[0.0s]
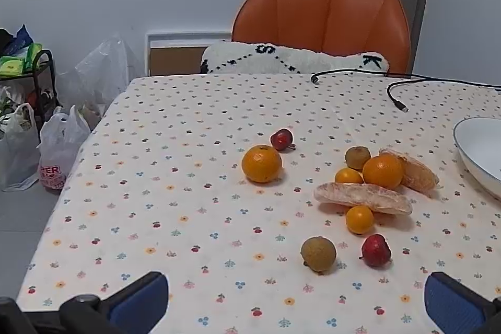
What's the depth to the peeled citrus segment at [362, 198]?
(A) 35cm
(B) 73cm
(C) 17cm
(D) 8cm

A

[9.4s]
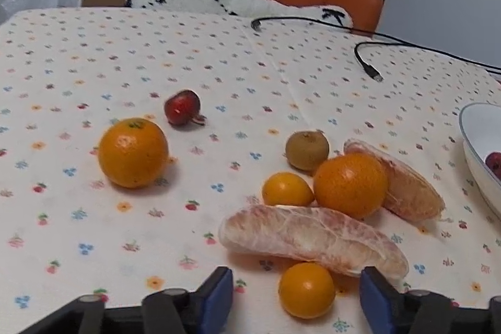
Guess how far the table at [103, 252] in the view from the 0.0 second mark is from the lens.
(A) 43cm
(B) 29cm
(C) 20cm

B

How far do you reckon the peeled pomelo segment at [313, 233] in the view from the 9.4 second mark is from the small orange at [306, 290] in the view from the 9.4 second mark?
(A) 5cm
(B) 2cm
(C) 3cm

C

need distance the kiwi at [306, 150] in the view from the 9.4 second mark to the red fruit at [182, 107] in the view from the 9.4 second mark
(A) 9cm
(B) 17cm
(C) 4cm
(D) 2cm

A

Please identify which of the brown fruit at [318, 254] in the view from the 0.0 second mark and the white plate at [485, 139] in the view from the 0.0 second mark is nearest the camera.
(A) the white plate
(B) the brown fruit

B

